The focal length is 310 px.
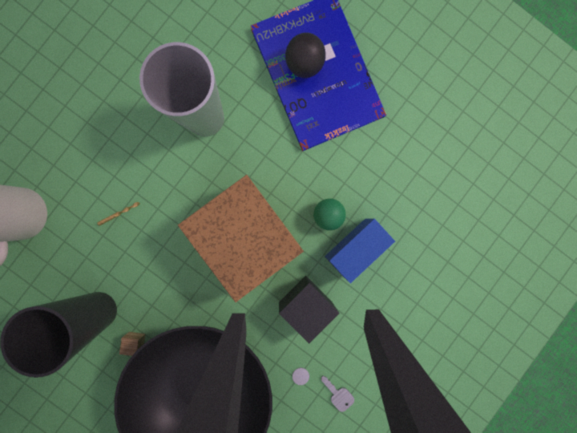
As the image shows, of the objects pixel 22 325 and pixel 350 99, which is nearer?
pixel 22 325

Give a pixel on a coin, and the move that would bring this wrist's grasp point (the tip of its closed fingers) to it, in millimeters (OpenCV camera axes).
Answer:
(300,376), offset (10, 169, 291)

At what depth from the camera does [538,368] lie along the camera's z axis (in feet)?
4.481

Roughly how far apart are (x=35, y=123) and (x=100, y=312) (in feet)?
0.830

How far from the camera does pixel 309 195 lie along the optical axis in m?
0.408

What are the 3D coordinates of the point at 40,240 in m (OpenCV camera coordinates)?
(-0.314, 0.031, 0.396)

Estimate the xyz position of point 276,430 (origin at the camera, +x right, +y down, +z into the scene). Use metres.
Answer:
(-0.015, 0.276, 0.405)

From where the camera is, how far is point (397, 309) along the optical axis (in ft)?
1.348

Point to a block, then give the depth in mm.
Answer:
(360,248), 368 mm

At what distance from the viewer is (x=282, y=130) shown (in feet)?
1.336

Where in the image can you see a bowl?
(175, 379)

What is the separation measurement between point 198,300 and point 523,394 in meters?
1.632

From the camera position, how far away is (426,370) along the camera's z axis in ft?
1.351

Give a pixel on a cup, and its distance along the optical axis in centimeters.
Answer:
(183, 87), 35.8 centimeters

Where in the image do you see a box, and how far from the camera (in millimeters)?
(240, 238), 333 millimeters

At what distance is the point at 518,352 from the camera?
0.416 m

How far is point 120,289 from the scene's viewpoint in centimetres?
39.9

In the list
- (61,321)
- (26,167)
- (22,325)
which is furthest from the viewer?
(26,167)

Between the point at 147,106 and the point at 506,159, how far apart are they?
47.4cm

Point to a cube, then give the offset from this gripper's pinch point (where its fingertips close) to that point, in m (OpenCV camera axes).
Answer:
(307,309), offset (0.015, 0.069, 0.245)

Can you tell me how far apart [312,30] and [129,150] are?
28.0 cm

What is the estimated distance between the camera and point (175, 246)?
1.319 ft

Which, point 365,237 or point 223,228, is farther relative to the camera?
point 365,237
